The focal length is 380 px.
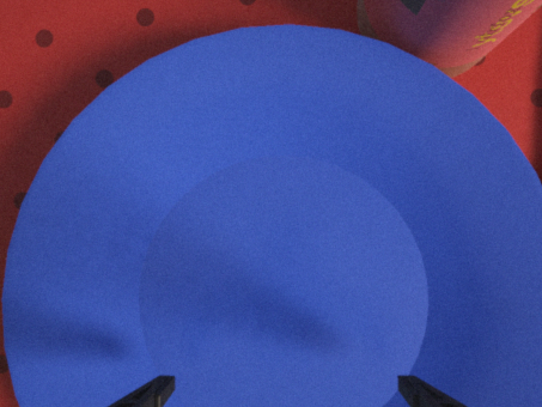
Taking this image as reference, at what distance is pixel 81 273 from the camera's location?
0.167 m

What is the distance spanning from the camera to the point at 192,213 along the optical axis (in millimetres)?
176

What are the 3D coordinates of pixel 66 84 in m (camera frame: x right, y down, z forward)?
(-0.098, -0.056, 0.188)

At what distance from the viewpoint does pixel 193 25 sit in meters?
0.188

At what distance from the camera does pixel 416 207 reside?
0.170 m

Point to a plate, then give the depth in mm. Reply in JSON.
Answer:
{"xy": [286, 254], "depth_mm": 173}

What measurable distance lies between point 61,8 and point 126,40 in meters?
0.035

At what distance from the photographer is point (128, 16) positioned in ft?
0.622

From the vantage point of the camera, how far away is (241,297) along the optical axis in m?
0.172

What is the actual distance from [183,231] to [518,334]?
5.99 inches

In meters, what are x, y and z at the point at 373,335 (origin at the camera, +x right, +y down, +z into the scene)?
(0.047, 0.061, 0.168)

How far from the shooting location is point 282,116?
0.566 ft

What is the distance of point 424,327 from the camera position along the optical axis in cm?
16.7
